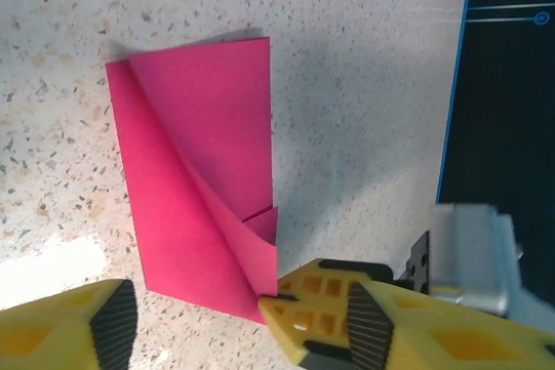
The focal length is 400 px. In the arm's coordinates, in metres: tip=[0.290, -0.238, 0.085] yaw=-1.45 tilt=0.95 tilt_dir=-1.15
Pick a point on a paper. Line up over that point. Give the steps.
Paper: at (191, 107)
Spot straight below the gripper: (67, 221)
Error right in the image ~ 0.060 m
Error up in the image ~ 0.035 m
Image right, in the arm's axes = (cos(yaw), sin(yaw)) = (cos(-1.45), sin(-1.45)) = (0.121, -0.993)
Image up, in the arm's axes = (-sin(yaw), cos(yaw)) = (0.993, 0.121)
Move = error right * image right + error up * image up = 0.060 * (0.121, -0.993) + 0.035 * (0.993, 0.121) = (0.042, -0.055) m
Target = tip + move = (0.290, -0.238) + (0.042, -0.055) = (0.332, -0.293) m
Length of the move = sqrt(0.042**2 + (-0.055)**2) = 0.069 m
Already lined up (within 0.02 m)? 0.069 >= 0.02, so no
